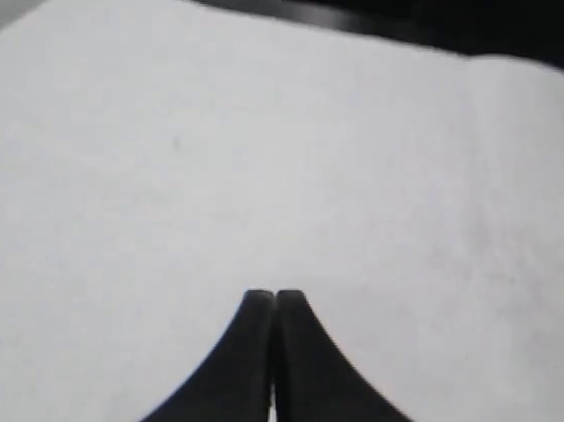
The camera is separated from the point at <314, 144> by 352 millimetres.
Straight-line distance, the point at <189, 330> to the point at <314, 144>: 168 millimetres.
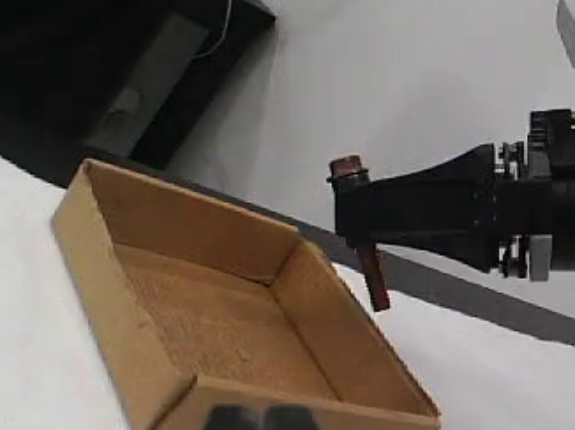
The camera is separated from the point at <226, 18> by 1678 millimetres.
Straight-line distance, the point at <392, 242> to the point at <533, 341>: 422 millimetres.
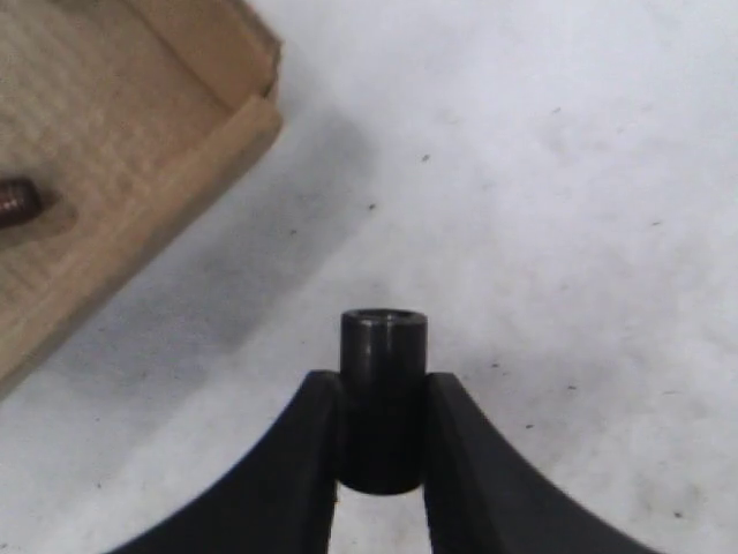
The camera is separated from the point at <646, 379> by 157 millimetres.
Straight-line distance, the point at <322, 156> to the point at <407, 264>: 35 millimetres.
